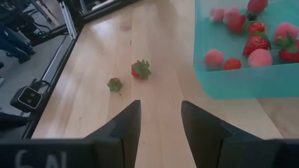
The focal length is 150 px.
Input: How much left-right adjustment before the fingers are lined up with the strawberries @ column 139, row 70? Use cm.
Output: left 3.0
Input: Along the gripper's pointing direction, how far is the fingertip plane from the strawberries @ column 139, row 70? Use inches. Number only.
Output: 7.2
